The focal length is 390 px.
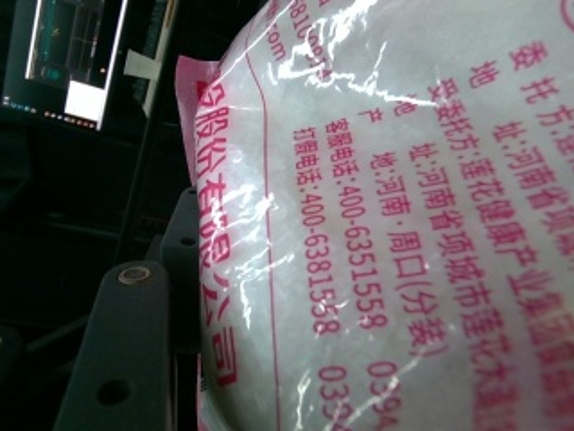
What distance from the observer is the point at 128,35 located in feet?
4.812

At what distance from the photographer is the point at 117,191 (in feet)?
5.968

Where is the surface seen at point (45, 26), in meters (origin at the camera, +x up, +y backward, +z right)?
(0.719, -1.381, -0.914)

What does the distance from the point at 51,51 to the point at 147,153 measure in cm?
76.6

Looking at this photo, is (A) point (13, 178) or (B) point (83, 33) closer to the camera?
(B) point (83, 33)

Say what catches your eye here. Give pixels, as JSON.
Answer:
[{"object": "bag", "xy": [447, 223]}]

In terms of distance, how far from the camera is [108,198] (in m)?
1.834

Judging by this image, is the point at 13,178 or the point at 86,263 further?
the point at 13,178

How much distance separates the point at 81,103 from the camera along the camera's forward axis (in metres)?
1.504

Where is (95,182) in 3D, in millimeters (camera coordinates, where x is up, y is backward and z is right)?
(160, -1794, -923)

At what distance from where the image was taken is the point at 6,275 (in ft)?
4.669

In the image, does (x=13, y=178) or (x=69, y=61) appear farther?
(x=13, y=178)

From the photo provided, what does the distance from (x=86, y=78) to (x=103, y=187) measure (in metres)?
0.539

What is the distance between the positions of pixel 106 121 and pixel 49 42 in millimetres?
351

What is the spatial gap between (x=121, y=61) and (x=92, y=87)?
0.154 m

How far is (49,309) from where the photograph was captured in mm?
1544

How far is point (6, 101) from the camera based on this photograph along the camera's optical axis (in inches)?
56.33

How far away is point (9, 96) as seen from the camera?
56.21 inches
